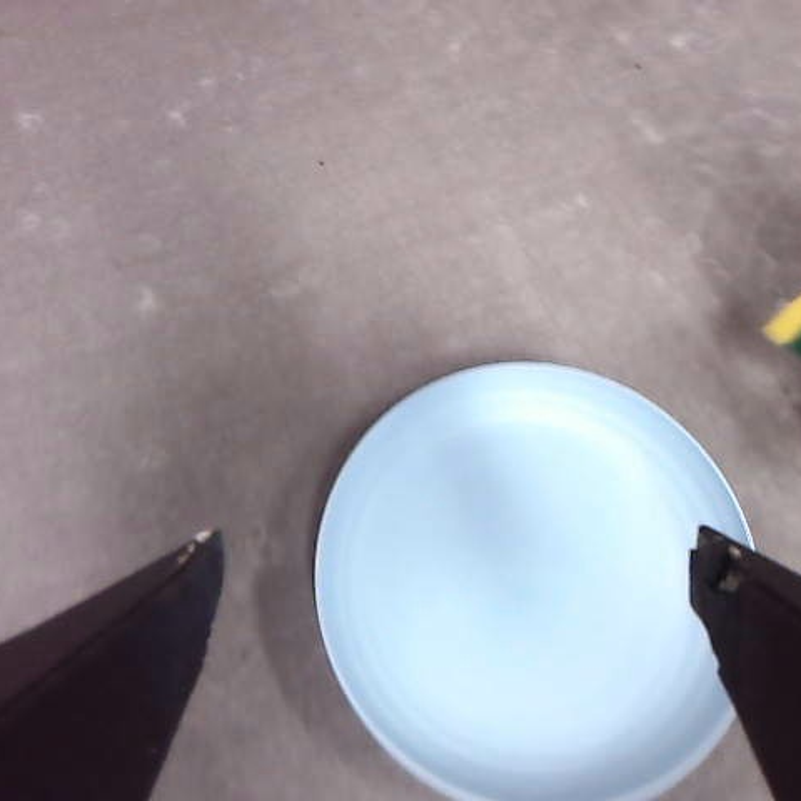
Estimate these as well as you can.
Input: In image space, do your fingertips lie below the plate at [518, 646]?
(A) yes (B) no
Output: B
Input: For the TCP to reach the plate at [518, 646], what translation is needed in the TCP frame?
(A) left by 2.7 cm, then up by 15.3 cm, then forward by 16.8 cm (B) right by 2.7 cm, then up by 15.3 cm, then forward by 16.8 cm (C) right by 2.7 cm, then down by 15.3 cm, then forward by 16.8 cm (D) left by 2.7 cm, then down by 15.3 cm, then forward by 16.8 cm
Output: C
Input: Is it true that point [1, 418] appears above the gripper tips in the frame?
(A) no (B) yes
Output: B
